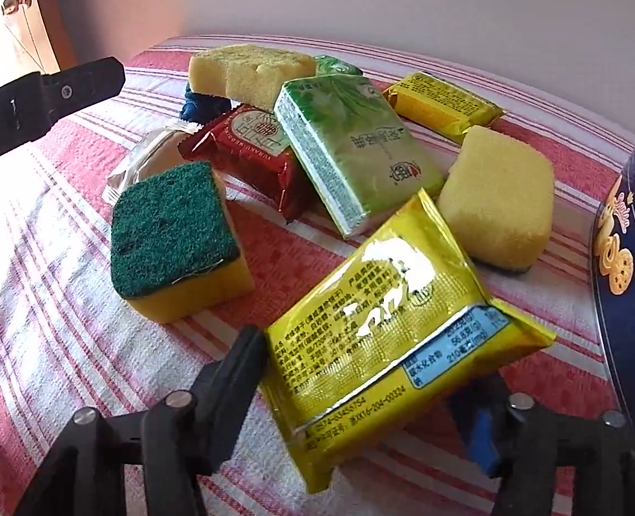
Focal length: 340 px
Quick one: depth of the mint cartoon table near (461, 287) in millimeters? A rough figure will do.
not visible
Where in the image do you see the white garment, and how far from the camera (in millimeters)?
not in this picture
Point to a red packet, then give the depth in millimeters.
(250, 154), 146 mm
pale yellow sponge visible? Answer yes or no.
yes
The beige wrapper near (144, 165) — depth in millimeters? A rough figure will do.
170
